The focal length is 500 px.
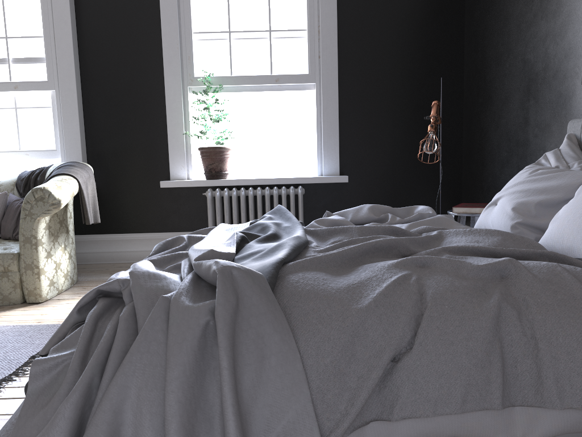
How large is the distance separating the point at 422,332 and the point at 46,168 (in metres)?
4.40

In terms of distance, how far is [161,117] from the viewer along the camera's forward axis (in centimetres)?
552

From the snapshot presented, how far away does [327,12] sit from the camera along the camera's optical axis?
17.3ft

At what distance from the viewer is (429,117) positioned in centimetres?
437

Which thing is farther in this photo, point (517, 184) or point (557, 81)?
point (557, 81)

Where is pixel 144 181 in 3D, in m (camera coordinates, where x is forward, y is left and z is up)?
(5.60, 1.63, 0.53)

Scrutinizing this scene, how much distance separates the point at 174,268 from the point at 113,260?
156 inches

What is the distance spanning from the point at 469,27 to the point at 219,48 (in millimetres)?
2652

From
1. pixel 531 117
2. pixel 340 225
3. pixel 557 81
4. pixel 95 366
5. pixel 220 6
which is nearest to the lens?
pixel 95 366

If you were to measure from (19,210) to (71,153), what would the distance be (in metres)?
1.09

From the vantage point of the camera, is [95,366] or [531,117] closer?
[95,366]

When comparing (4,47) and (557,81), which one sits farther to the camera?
(4,47)

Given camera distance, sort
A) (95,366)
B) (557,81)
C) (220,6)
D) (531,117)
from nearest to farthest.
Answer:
(95,366), (557,81), (531,117), (220,6)

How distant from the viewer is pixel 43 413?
4.71ft

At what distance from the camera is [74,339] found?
1604 millimetres

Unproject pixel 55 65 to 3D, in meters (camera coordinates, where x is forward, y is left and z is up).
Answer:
(5.33, 2.49, 1.72)

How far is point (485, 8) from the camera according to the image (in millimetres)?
4877

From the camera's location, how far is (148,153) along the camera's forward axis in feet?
18.3

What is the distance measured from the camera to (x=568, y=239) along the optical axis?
210cm

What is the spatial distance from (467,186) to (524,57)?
1663mm

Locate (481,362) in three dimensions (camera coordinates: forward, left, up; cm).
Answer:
(152, -57, -40)

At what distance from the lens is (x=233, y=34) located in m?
5.34

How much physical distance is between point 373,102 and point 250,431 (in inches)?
183
